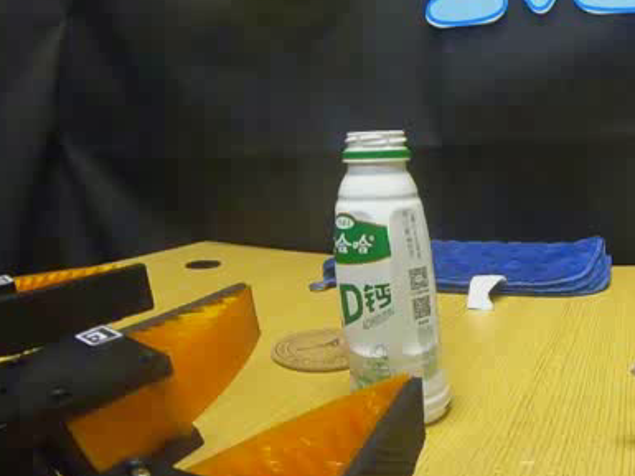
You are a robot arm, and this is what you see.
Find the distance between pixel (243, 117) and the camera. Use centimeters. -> ~70.9 centimeters
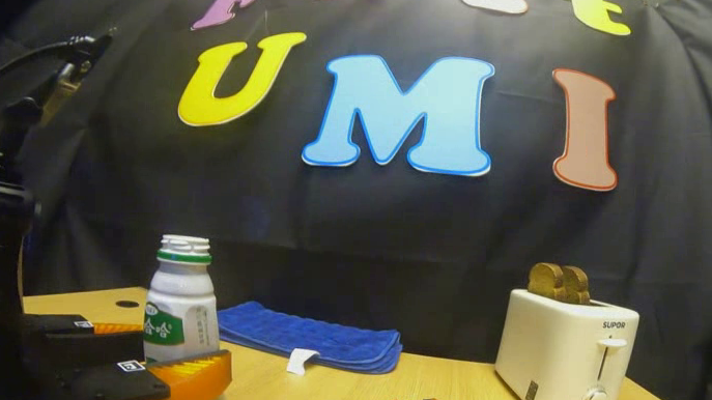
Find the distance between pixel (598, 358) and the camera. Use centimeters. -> ~25.0 centimeters
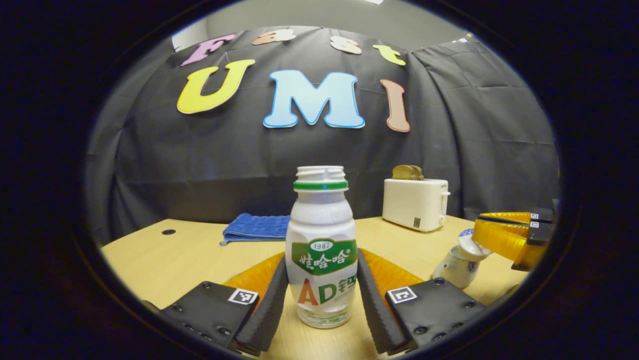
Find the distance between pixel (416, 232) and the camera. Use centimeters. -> ~38.9 centimeters
